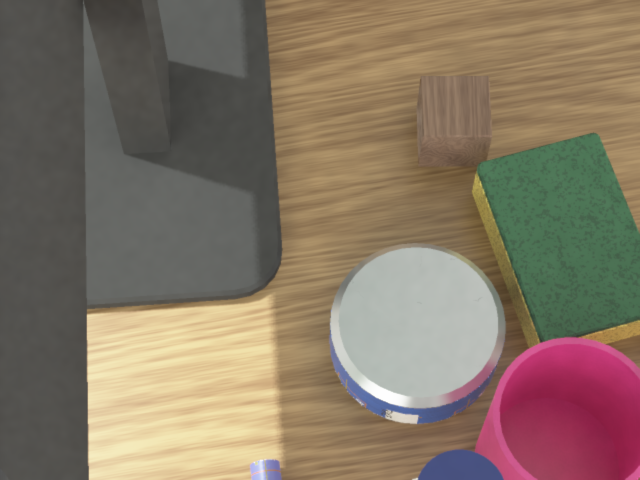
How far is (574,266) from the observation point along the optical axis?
728 mm

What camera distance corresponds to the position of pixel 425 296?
2.355 ft

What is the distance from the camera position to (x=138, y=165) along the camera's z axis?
2.537 ft

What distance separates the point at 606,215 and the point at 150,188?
233mm

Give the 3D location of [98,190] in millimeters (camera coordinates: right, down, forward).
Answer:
(-115, -26, 768)

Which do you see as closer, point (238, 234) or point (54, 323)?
point (54, 323)

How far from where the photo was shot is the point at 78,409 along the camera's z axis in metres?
0.552

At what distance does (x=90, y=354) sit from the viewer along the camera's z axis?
74.3 cm

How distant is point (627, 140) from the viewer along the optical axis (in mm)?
791

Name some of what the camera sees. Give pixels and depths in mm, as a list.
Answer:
- cube (453, 120): 756 mm

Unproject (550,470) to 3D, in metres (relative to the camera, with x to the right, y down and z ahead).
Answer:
(0.112, 0.112, 0.716)

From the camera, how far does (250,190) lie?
0.768 meters

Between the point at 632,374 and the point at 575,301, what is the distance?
74 mm

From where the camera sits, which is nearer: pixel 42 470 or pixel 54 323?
pixel 42 470

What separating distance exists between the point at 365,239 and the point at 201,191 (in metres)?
0.089

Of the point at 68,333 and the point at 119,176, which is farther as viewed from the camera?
the point at 119,176

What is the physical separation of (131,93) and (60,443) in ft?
0.843

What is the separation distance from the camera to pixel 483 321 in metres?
0.713
